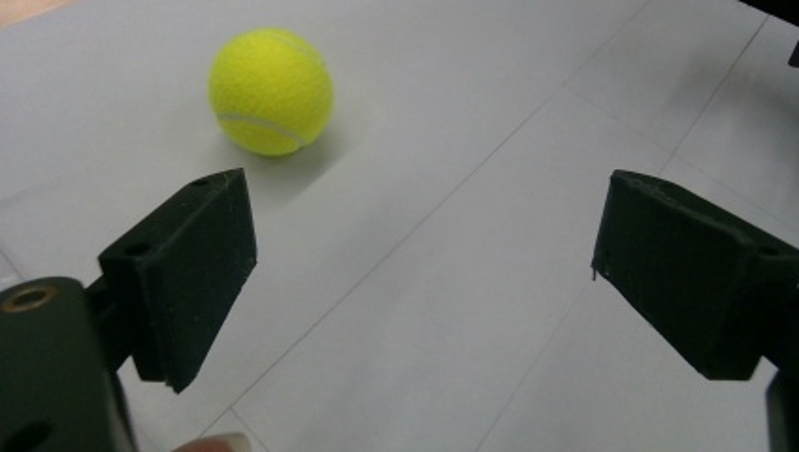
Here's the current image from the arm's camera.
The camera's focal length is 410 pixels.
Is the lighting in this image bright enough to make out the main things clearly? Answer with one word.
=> Yes
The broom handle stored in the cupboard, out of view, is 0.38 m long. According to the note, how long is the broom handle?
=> 0.38 m
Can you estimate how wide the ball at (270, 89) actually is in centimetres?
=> 6.3 cm
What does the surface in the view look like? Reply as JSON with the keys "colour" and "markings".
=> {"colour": "light grey", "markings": "thin dark straight lines"}
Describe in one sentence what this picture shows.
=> A bright yellow-green tennis ball rests on a pale grey surface marked with thin dark lines, with the dark jaws of a gripper on the left and right.
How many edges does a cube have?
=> Twelve edges
